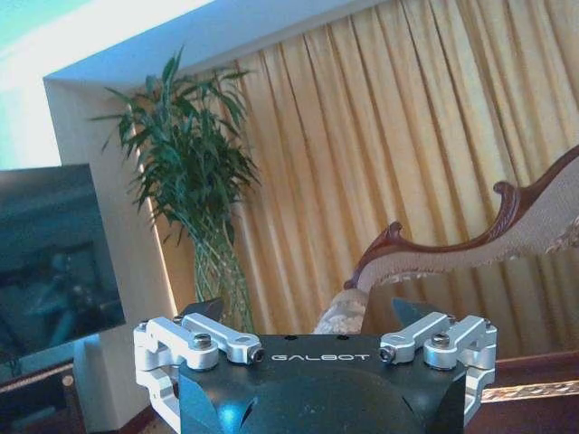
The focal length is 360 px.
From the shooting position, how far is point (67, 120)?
225.4cm

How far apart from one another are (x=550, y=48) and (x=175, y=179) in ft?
7.805

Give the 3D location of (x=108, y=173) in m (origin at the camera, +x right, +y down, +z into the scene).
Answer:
(-1.281, -0.341, 2.484)

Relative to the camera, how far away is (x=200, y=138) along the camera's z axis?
1.970 meters

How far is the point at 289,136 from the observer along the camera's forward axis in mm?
2582

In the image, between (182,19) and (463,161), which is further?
(463,161)

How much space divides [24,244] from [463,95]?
2.658 metres

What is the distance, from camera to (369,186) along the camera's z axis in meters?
2.444

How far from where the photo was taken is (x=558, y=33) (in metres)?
2.165

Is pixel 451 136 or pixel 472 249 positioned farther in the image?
pixel 451 136

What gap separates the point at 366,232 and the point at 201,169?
3.908 ft

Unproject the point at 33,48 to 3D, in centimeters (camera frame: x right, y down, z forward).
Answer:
(-156.3, -105.7, 215.1)

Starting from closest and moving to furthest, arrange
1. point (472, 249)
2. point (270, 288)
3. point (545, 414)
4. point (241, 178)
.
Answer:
point (545, 414)
point (472, 249)
point (241, 178)
point (270, 288)

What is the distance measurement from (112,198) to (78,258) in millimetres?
666

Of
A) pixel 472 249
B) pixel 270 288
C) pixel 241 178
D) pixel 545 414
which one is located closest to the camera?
pixel 545 414

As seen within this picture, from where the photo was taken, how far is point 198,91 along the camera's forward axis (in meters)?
2.085

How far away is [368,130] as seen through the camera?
2434mm

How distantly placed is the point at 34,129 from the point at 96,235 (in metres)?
0.832

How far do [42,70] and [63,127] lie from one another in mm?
350

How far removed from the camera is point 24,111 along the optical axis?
86.39 inches

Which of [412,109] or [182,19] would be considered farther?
[412,109]

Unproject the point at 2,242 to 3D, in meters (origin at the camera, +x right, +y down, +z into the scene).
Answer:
(-1.423, 0.104, 1.742)

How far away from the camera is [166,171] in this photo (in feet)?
6.309
